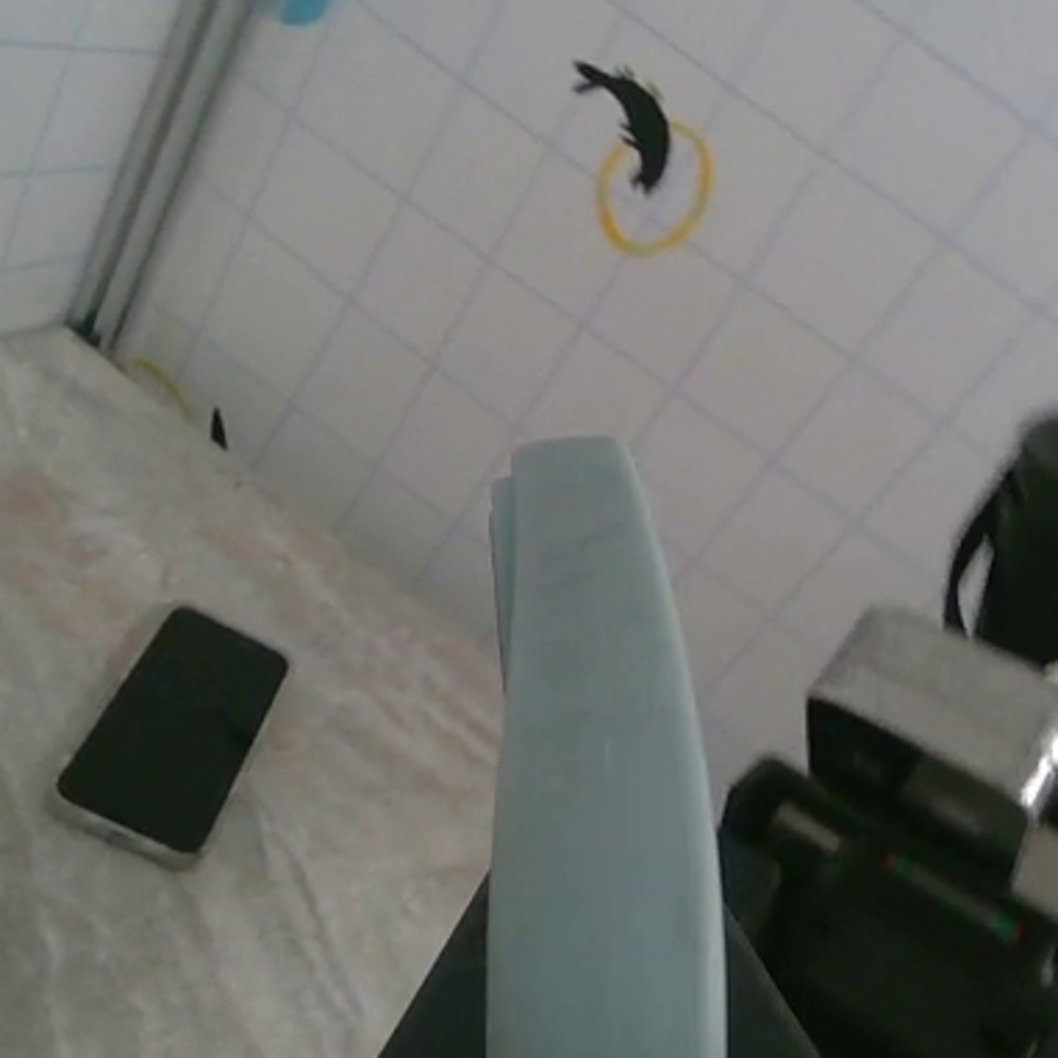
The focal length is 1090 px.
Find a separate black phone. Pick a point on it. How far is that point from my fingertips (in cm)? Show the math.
Where the fingertips would meet: pixel (595, 918), depth ≈ 9.6 cm
Separate black phone: pixel (148, 781), depth ≈ 49.0 cm
Ahead = object depth - fingertip depth = 49.0 - 9.6 = 39.4 cm
Right of the fingertips ≈ -19.6 cm
Down from the fingertips ≈ 7.4 cm
Total distance = √(ahead² + right² + down²) = √(39.4² + (-19.6)² + 7.4²) = 44.6 cm
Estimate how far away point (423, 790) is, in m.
0.60
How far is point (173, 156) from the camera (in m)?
0.71
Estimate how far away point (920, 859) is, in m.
0.23
